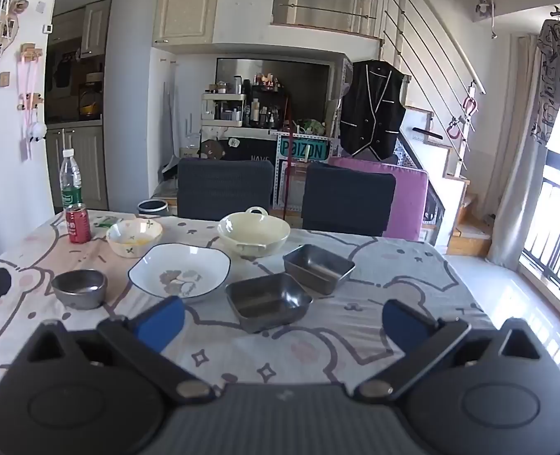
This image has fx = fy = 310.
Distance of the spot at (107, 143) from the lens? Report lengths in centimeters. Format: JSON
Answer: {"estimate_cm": 221.4}
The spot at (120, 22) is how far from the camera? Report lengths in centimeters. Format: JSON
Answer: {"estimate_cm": 178.6}
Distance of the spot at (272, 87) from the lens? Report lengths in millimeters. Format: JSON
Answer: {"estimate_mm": 2155}
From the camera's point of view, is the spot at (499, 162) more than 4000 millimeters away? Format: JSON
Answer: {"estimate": false}
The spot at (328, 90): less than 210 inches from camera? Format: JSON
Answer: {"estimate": true}
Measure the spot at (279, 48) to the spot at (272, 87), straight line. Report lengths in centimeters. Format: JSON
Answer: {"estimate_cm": 31.4}
